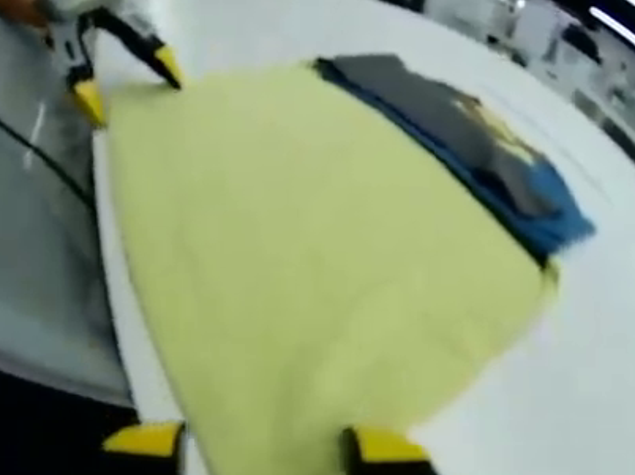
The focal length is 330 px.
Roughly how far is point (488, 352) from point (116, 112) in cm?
34.2

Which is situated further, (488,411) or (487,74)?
(487,74)

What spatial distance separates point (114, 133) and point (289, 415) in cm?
24.9

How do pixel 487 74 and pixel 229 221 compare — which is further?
pixel 487 74

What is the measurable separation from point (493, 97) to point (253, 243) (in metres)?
0.50

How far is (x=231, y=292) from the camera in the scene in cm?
14.8

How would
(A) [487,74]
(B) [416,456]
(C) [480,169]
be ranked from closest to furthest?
1. (B) [416,456]
2. (C) [480,169]
3. (A) [487,74]

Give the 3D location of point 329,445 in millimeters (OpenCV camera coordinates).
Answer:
(8, 79, 110)

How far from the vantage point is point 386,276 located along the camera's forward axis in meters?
0.17

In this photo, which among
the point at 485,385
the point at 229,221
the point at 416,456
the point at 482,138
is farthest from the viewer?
the point at 482,138

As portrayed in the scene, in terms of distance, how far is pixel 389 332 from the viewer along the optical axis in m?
0.15

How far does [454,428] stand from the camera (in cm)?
12.1

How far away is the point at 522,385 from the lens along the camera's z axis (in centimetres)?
14.0

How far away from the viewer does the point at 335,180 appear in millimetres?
217

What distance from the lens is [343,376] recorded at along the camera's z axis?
0.429 ft

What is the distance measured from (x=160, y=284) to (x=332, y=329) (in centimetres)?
8.4

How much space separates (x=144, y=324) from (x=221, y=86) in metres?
0.26

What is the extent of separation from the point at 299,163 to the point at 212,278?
4.23 inches

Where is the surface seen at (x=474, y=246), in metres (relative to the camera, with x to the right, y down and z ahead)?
(0.103, 0.004, 0.200)

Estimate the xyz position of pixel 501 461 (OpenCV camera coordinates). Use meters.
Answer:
(0.093, 0.099, 0.112)

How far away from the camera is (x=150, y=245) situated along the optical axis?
15.8 cm

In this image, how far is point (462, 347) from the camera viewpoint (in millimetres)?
149

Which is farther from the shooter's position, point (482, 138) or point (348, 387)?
point (482, 138)
